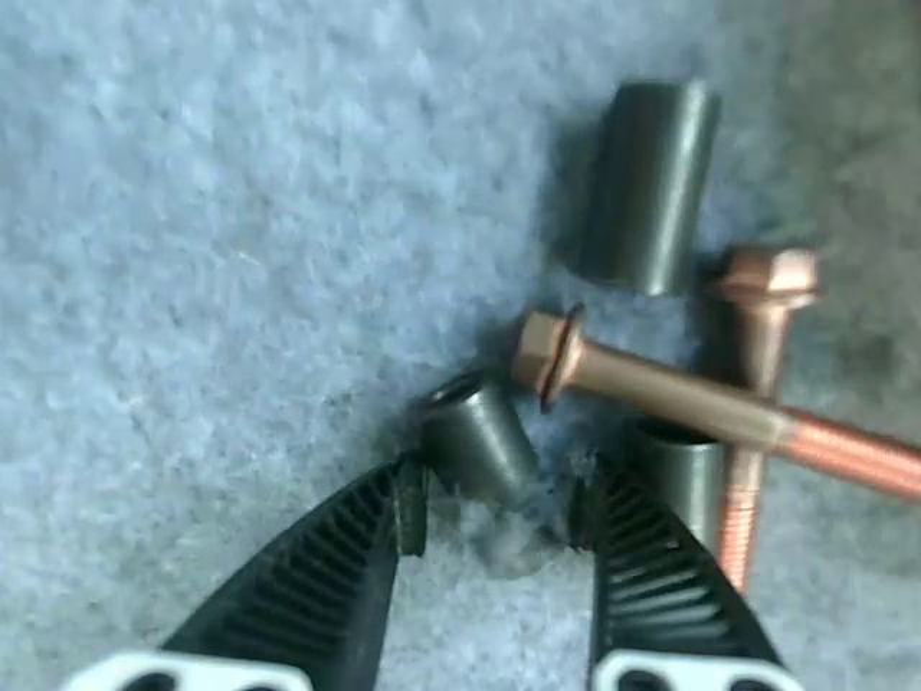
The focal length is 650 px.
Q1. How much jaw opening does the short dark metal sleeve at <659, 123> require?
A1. Probably around 1.8 centimeters.

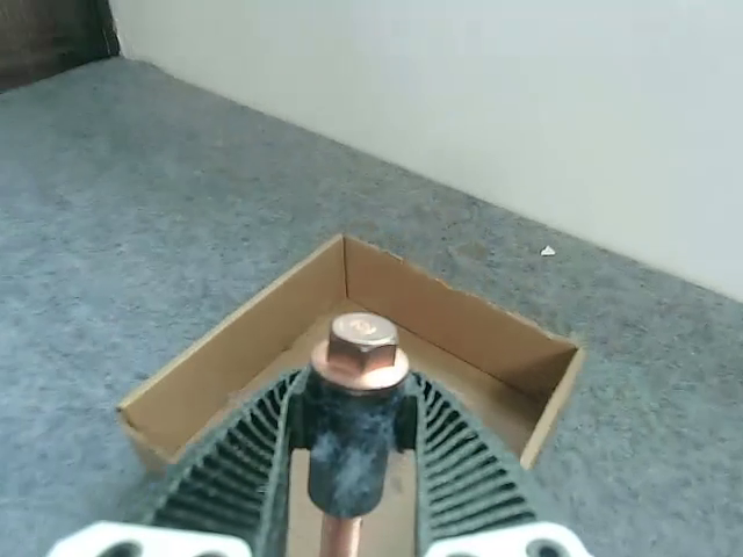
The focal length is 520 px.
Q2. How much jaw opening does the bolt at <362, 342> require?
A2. Probably around 1.4 centimeters.

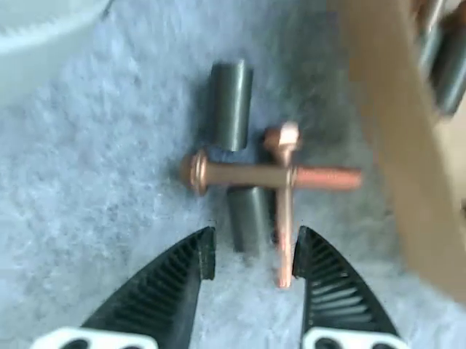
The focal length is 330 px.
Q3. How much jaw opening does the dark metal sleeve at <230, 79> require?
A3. Probably around 1.5 centimeters.

